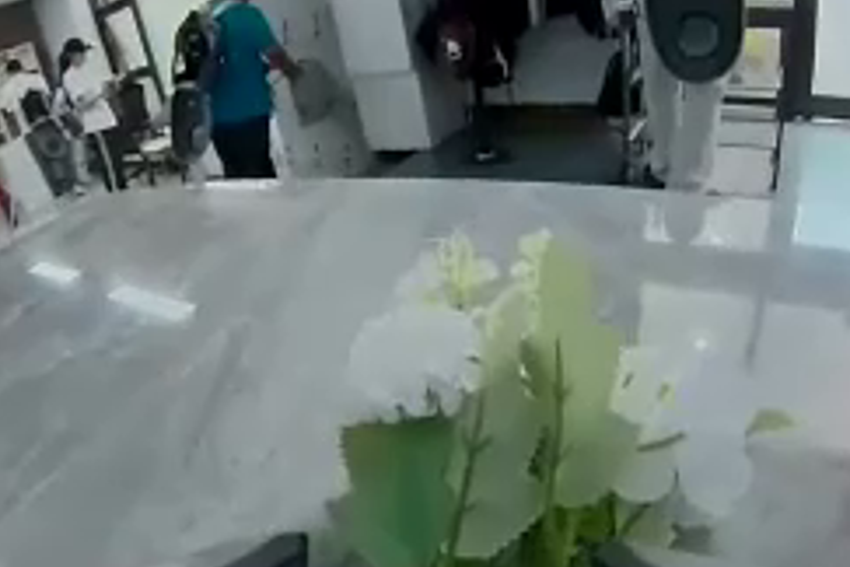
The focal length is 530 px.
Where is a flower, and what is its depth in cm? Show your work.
Location: (414, 362)
Edges: (414, 306), (414, 414)
Apparent span = 414 - 306 = 108 px
True span ~ 3.2 cm
Depth = focal length * true span / apparent span = 530 * 3.2 / 108 = 15.7 cm
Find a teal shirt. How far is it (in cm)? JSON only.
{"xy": [229, 103], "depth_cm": 249.1}
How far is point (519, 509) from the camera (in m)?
0.14
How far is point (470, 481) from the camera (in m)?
0.14
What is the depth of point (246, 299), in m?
0.40
